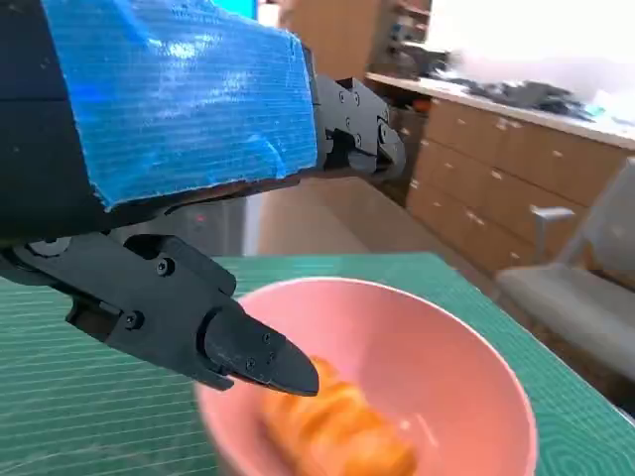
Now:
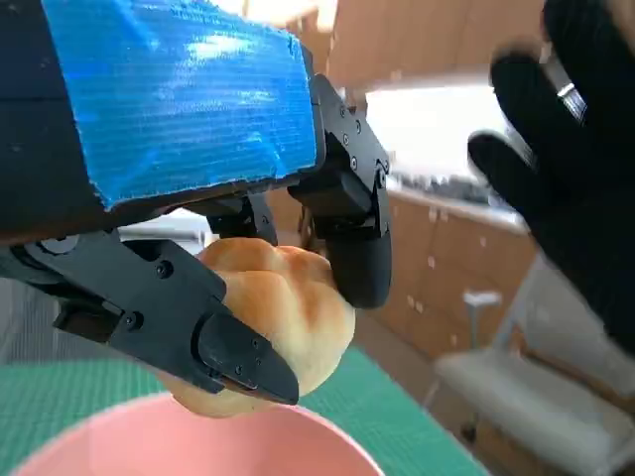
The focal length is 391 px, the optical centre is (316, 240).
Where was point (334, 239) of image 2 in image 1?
moved
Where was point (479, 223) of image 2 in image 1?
[555, 129]
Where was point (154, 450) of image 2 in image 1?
[288, 319]
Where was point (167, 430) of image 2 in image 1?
[297, 305]
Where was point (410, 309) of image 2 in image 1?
[470, 222]
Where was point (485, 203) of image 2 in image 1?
[564, 110]
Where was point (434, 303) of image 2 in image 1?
[496, 218]
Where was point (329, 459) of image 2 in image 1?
[436, 332]
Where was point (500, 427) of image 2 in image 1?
[560, 335]
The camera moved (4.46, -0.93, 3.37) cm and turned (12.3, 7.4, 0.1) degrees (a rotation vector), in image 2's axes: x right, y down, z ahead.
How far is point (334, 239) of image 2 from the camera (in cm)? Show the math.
Match in image 1: it moved, so can't triangulate
Depth ~ 15.0 cm
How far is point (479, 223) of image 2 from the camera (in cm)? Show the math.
Match in image 1: (555, 129)
Lens distortion: small
Corrected for the turn = (555, 129) rotated by (-12.3, -7.4, -0.1) degrees = (483, 220)
Parallax in x = 483 - 479 = 4 px, too small to triangulate
Depth ~ 182.7 cm
